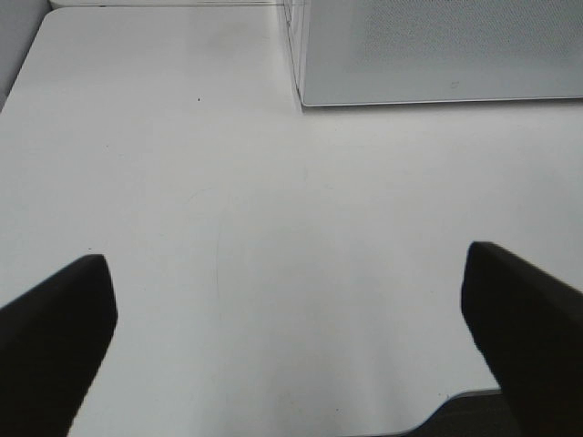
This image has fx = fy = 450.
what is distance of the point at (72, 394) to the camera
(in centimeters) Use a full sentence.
The point at (72, 394) has a depth from the camera of 10.1 centimeters.
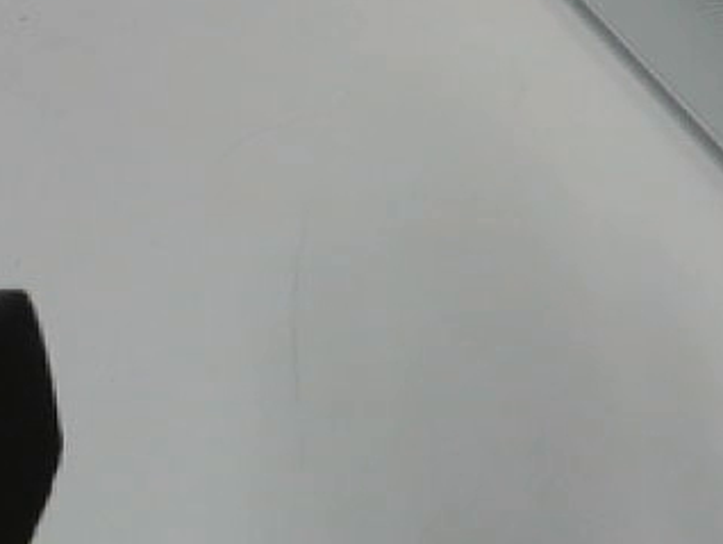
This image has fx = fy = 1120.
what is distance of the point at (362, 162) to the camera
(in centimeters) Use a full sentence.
The point at (362, 162) has a depth from the camera of 46.5 centimeters.
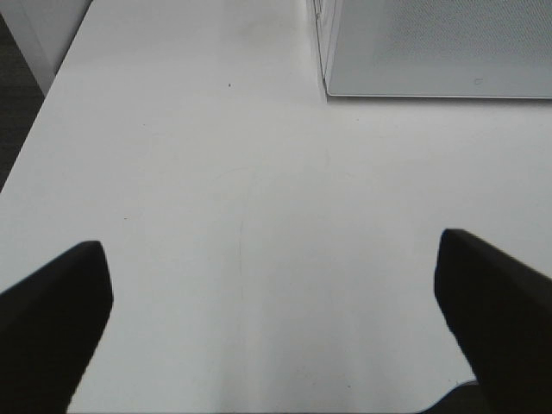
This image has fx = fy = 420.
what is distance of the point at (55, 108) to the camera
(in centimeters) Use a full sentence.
The point at (55, 108) has a depth from the camera of 52.9 centimeters.
